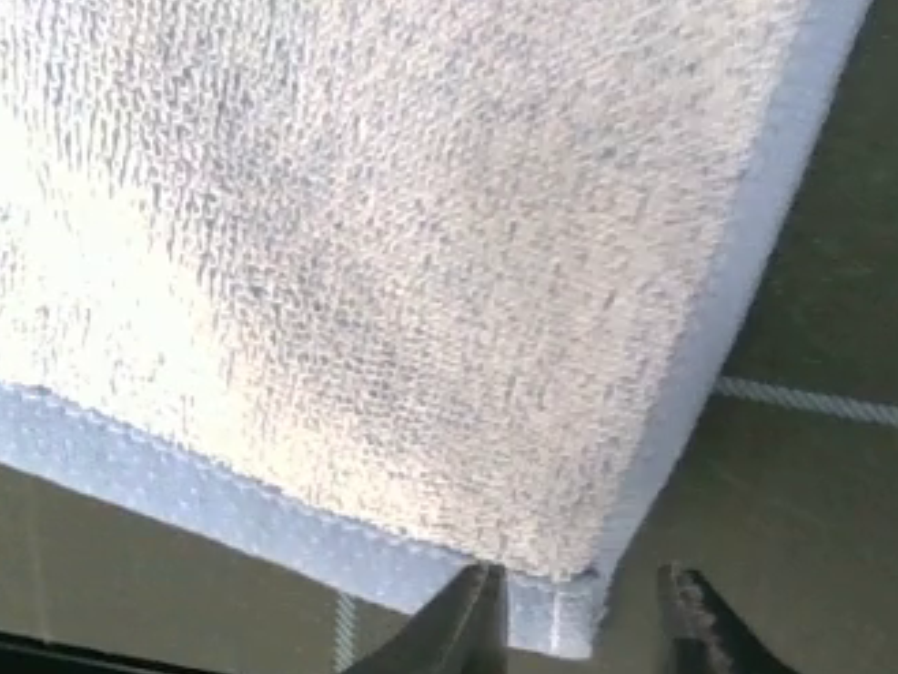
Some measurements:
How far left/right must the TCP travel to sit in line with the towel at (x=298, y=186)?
1.5in to the left

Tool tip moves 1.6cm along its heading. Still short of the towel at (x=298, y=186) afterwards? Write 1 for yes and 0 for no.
1

